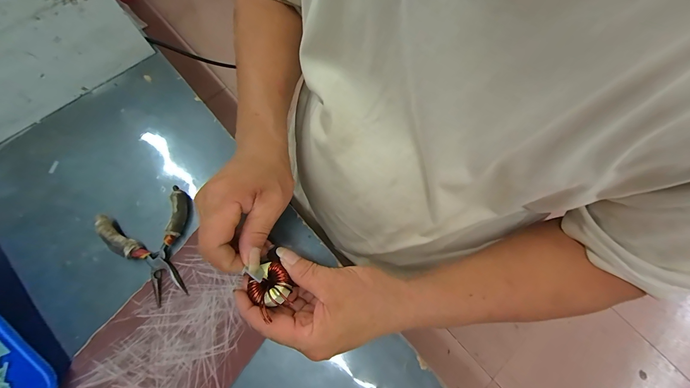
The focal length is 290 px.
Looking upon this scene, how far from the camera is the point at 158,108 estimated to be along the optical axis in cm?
38.2

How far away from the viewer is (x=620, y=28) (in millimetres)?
132

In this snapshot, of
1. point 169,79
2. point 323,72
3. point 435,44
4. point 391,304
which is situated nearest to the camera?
point 435,44

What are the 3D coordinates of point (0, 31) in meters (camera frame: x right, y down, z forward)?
(-0.343, -0.162, 0.289)

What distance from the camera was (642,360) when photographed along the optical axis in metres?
1.09

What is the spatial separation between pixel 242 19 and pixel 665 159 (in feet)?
1.24

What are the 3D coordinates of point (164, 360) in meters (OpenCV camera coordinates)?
(-0.183, 0.169, 0.294)

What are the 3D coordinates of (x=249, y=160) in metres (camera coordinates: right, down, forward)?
(-0.088, -0.031, 0.270)

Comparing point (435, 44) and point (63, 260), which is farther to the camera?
point (63, 260)

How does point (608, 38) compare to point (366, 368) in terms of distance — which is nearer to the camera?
point (608, 38)

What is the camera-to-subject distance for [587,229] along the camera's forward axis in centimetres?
26.3

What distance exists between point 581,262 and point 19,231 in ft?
1.92

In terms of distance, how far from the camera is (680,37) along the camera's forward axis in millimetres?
124

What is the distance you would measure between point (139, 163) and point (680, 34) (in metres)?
0.46

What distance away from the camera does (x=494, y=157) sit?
0.704 ft

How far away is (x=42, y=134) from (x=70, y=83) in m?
0.07

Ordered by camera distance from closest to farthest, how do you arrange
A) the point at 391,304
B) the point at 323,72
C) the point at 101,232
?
the point at 391,304 → the point at 323,72 → the point at 101,232

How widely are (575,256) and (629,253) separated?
1.46 inches

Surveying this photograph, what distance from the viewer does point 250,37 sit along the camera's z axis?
0.32 meters

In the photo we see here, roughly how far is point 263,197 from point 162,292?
6.59 inches

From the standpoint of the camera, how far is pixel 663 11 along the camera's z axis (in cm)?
12.2

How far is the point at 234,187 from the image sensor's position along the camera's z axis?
0.24 meters

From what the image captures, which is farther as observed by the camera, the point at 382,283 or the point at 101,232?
the point at 101,232
